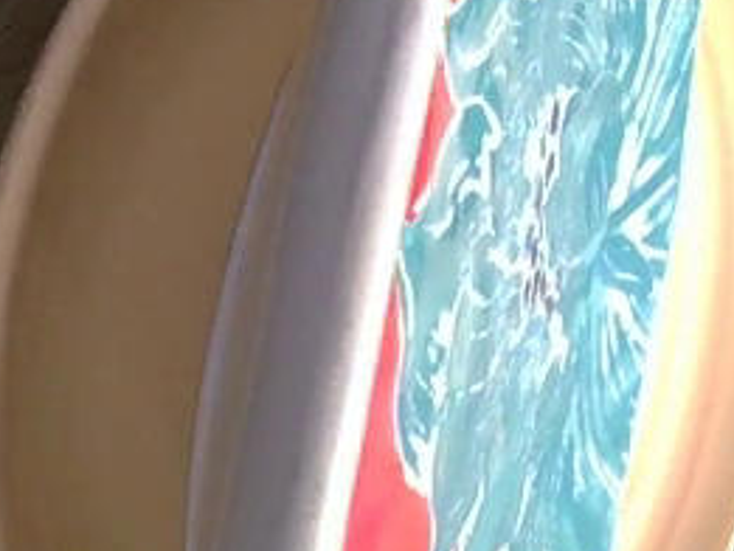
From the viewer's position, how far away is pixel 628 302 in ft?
0.669

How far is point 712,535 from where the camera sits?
252 mm

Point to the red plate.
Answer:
(572, 203)

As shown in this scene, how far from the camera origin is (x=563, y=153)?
6.58 inches

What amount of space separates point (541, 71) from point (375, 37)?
3.44 inches

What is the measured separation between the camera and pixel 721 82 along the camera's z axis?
238 millimetres

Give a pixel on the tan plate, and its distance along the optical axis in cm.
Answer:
(108,203), 15.6 cm

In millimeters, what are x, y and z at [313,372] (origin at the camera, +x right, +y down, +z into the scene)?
(-3, 6, 67)

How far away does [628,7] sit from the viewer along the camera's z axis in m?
0.174

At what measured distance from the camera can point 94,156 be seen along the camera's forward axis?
0.152 m

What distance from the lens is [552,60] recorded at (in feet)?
0.511

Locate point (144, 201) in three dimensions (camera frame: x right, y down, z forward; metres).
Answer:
(-0.033, -0.011, 0.161)

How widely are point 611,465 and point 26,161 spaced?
0.128 metres

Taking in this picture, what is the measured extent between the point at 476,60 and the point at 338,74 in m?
0.069

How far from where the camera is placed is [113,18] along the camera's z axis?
143mm

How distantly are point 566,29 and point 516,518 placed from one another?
7.8cm
